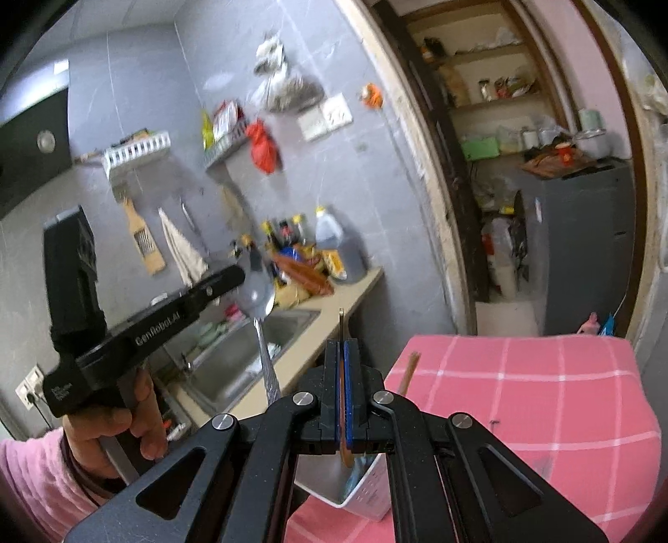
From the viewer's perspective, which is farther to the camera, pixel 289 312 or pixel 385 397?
pixel 289 312

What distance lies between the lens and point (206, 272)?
80.5 centimetres

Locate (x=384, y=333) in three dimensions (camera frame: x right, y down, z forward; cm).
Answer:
(19.0, 20.1, 98.3)

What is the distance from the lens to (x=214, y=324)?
2.803ft

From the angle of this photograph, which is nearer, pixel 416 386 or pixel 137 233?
pixel 416 386

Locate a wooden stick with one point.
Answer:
[408,371]

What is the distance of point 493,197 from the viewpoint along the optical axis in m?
1.538

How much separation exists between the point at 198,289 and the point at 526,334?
1525 mm

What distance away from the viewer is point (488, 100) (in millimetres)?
1158

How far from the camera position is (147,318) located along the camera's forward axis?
0.353ft

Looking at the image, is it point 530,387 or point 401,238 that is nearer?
point 530,387

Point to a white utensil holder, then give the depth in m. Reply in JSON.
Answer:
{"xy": [367, 496], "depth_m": 0.179}

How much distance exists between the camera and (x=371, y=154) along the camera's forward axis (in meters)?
0.635

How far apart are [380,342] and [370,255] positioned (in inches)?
15.62

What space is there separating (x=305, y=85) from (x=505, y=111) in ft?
5.052

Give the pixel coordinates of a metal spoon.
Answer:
(261, 317)

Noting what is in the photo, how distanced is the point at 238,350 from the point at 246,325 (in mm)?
98

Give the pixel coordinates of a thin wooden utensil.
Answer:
(342, 329)

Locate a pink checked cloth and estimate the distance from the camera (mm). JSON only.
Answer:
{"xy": [522, 397], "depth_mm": 263}

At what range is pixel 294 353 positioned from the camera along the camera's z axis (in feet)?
1.956

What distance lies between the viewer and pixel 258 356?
85.9cm

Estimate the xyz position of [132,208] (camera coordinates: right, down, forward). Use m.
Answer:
(-0.697, -0.251, 0.652)
